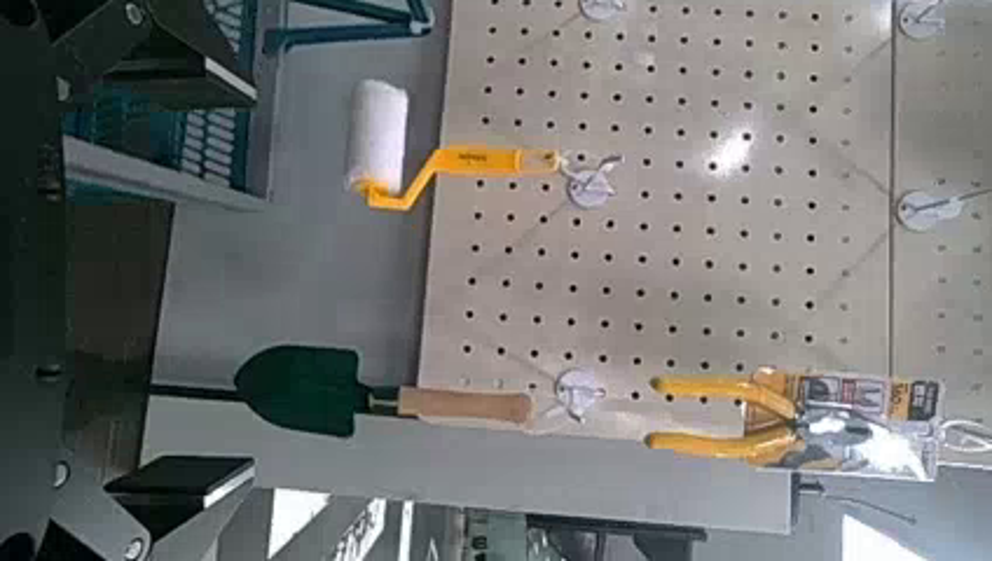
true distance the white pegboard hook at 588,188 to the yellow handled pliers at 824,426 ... 0.251 m.
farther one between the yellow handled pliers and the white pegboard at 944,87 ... The white pegboard.
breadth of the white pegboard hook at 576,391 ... 0.037 m.
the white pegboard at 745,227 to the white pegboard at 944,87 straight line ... 0.219 m.
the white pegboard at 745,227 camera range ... 0.437 m.
